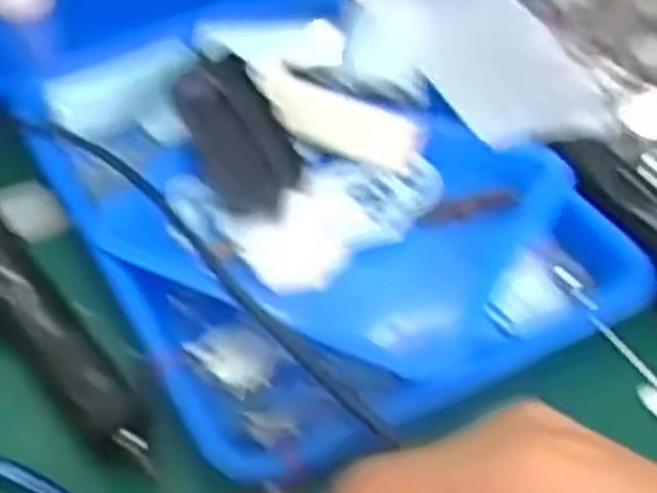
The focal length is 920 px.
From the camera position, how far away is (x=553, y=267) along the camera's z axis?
1.687ft

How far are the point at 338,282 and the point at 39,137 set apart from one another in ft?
0.721

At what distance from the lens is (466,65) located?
22.78 inches

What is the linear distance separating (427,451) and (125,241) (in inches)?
10.83

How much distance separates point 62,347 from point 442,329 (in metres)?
0.194

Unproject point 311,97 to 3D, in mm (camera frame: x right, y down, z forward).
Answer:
(-14, -95, 593)

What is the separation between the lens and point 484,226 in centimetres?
51.9

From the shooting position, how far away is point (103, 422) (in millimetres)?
425

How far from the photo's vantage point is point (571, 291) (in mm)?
508

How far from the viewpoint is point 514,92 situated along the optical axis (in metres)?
0.569

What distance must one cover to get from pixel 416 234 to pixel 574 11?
22.7cm

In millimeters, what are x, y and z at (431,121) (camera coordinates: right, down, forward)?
(57, -72, 548)

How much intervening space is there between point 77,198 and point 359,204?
0.168 m

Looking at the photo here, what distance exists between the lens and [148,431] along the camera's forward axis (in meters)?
0.440

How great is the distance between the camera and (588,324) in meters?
0.494

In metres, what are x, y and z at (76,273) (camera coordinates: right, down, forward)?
(-0.144, 0.016, 0.504)

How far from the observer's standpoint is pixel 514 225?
0.517 metres
